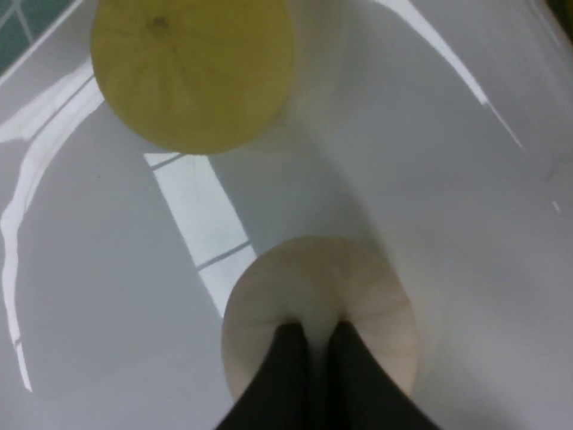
Which of the two, the surface at 212,267 or the surface at 55,361, is further from the camera?
=> the surface at 55,361
Can you tell how far the surface at 388,282 is from the camera?
=> around 5.2 inches
Tell me how far into the scene the surface at 541,266 sits, measured from the camera.
=> around 5.0 inches
Estimate the camera's range to the surface at 554,360.
=> around 5.0 inches
Tell me the distance from the viewpoint to the surface at 198,52.
=> around 5.4 inches
Calculate the distance from the surface at 55,361 to the surface at 541,266.
=> around 7.1 inches
What distance is there between the surface at 388,282 and the surface at 198,52?
=> around 2.9 inches
In the actual world, the surface at 13,381 is how far from the surface at 212,267?
=> around 4.5 inches
